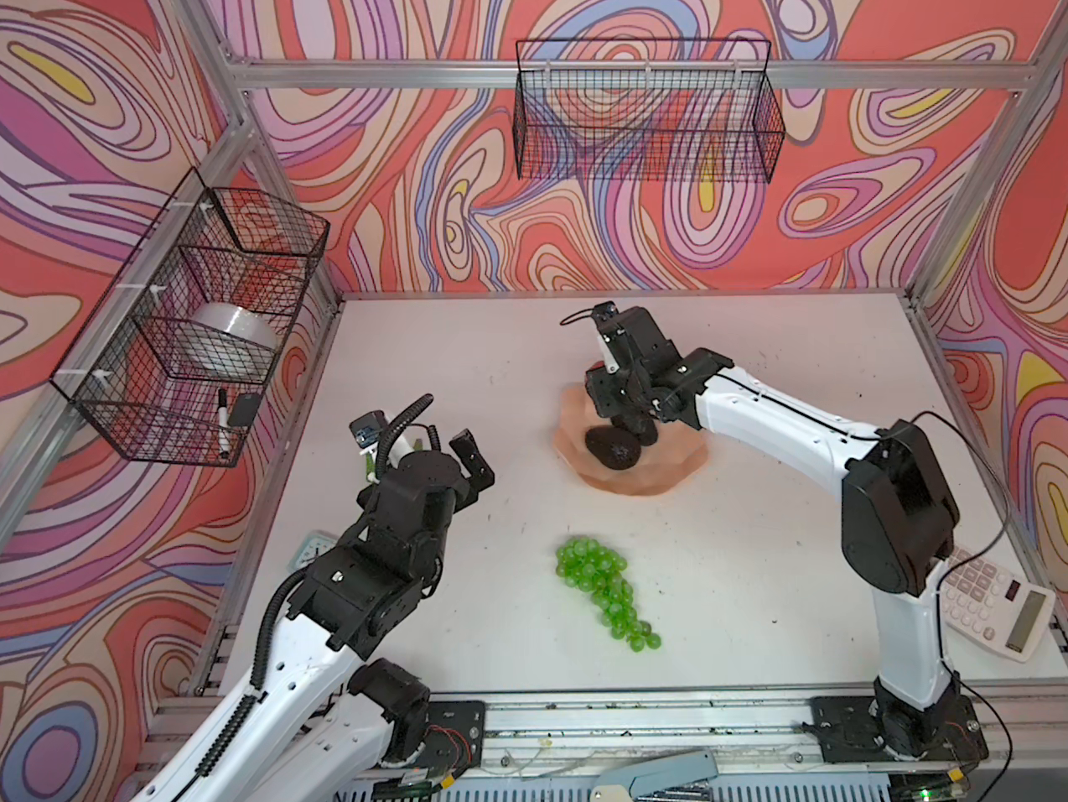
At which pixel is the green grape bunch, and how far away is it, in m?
(586, 565), 0.835 m
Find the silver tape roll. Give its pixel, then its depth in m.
(216, 339), 0.708 m
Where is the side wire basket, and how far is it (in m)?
(181, 351), 0.728 m
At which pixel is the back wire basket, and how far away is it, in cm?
(684, 111), 100.0 cm
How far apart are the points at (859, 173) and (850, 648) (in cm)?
76.4
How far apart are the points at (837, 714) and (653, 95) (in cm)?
90.8
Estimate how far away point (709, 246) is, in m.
1.20
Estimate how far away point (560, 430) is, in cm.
98.2
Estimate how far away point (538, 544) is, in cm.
90.9
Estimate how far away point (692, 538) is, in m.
0.91
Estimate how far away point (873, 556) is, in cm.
52.9
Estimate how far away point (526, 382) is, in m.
1.09
